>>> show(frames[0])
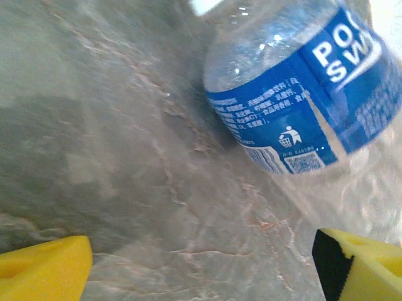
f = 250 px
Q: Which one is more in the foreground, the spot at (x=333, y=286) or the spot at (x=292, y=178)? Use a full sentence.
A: Measured from the camera, the closer of the spot at (x=333, y=286) and the spot at (x=292, y=178) is the spot at (x=333, y=286).
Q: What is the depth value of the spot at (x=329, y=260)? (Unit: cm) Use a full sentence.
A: In this image, the depth of the spot at (x=329, y=260) is roughly 8.1 cm.
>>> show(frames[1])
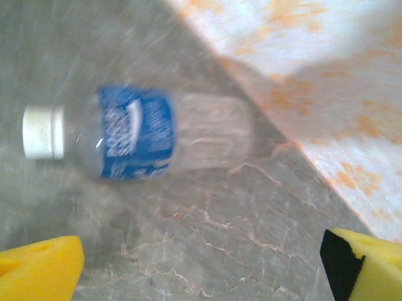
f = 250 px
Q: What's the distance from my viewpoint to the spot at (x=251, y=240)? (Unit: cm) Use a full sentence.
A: The estimated depth of the spot at (x=251, y=240) from the camera is 25.6 cm.
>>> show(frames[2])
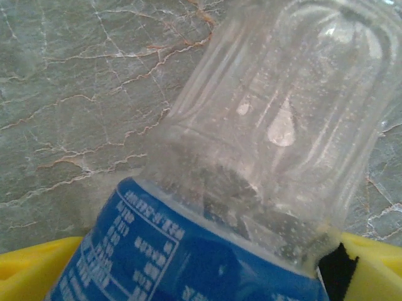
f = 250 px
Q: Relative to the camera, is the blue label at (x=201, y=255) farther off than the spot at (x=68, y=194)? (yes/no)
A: no
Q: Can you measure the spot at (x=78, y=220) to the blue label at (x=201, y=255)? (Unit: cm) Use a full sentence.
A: The blue label at (x=201, y=255) lies at a distance from the spot at (x=78, y=220) of about 6.7 cm.
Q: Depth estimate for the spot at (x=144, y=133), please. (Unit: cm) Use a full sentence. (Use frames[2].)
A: In camera coordinates, the spot at (x=144, y=133) has a depth of 10.9 cm.
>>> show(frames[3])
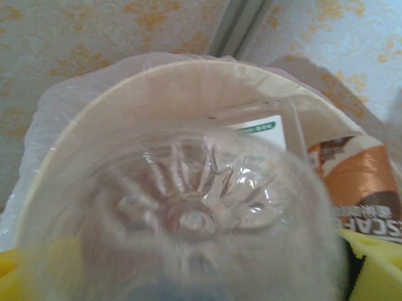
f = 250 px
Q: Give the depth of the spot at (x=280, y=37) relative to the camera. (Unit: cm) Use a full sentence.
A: The distance from the camera to the spot at (x=280, y=37) is 28.8 cm.
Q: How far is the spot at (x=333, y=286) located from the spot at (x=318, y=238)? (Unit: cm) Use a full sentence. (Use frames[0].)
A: The segment joining the spot at (x=333, y=286) and the spot at (x=318, y=238) has a length of 1.5 cm.
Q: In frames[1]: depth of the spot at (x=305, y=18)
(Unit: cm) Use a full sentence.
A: In camera coordinates, the spot at (x=305, y=18) has a depth of 21.0 cm.
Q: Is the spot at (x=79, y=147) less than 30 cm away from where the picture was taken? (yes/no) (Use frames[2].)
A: yes
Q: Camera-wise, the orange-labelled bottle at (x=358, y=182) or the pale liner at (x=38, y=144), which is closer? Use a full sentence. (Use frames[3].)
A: Between the orange-labelled bottle at (x=358, y=182) and the pale liner at (x=38, y=144), the one more in the foreground is the pale liner.
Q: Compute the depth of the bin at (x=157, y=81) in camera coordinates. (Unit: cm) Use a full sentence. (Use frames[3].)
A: The bin at (x=157, y=81) is at a depth of 17.0 cm.
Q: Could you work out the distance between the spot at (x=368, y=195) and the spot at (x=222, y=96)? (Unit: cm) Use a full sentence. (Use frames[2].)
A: The distance separating the spot at (x=368, y=195) and the spot at (x=222, y=96) is roughly 8.2 cm.
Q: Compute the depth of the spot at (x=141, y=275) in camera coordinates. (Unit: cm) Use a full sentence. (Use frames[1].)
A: The distance between the camera and the spot at (x=141, y=275) comes out to 19.8 cm.
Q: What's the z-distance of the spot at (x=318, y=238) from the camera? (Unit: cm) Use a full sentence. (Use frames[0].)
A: Relative to the camera, the spot at (x=318, y=238) sits at a depth of 8.9 cm.
